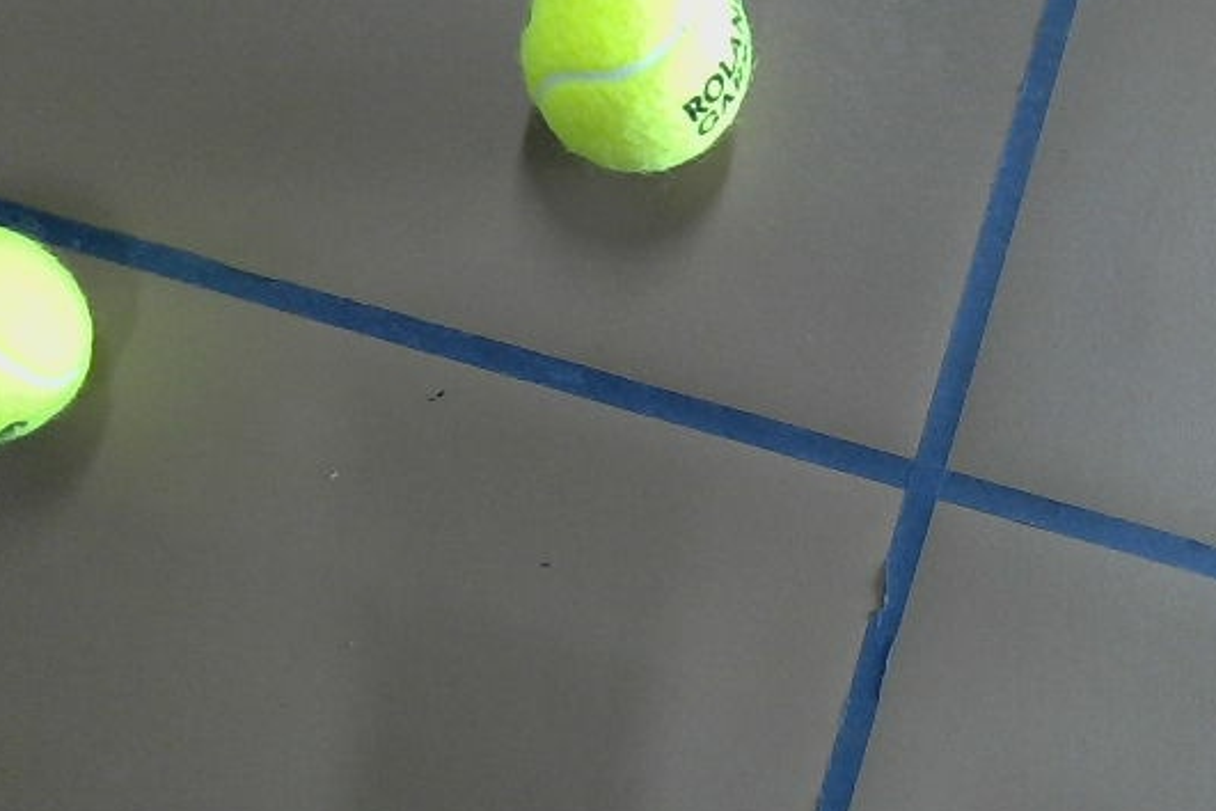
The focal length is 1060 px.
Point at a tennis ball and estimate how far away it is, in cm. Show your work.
Position in the image: (635, 44)
Edges: (520, 49), (752, 49)
Apparent size = 752 − 520 = 232 px
True size ≈ 6.5 cm
Distance = focal length × true size / apparent size = 1060 × 6.5 / 232 = 29.7 cm
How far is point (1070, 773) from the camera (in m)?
0.336
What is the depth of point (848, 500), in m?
0.341
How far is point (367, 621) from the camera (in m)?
0.341
